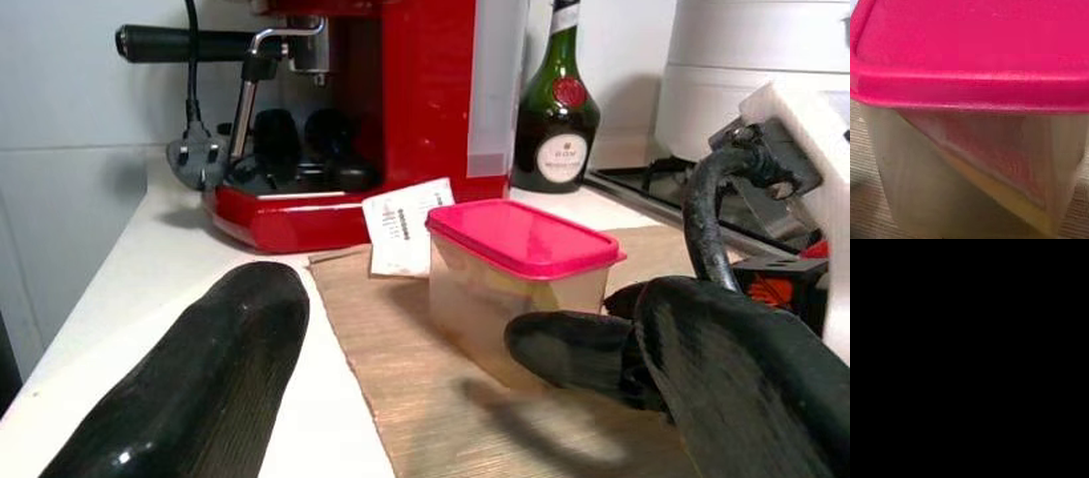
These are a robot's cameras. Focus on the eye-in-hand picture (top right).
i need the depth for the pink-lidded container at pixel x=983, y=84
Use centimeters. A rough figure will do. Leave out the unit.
8
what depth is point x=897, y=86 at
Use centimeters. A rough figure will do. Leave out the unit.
8
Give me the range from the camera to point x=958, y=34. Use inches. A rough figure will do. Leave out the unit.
4
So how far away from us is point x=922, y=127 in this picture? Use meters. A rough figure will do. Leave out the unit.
0.09
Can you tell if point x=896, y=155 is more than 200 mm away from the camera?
No
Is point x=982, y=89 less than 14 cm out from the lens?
Yes
